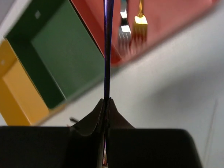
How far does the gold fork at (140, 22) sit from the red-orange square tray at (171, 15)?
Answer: 53 mm
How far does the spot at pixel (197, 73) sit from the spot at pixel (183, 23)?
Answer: 86 mm
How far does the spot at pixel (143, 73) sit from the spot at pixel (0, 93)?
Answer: 426 mm
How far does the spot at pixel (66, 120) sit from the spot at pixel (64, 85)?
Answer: 97 mm
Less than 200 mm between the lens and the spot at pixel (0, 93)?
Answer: no
